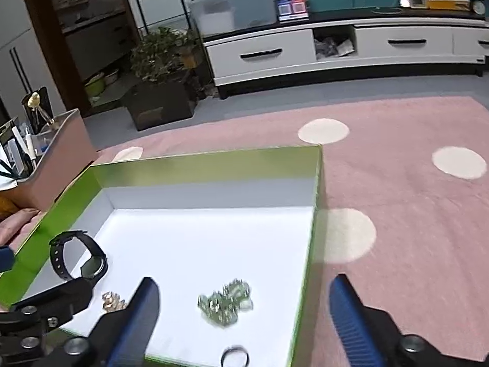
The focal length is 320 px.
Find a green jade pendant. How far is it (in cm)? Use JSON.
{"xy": [223, 306], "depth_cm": 24.5}
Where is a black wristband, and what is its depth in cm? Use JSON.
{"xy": [95, 266], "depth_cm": 31.6}
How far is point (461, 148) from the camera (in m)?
0.343
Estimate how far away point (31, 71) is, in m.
2.181
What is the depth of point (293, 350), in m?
0.139
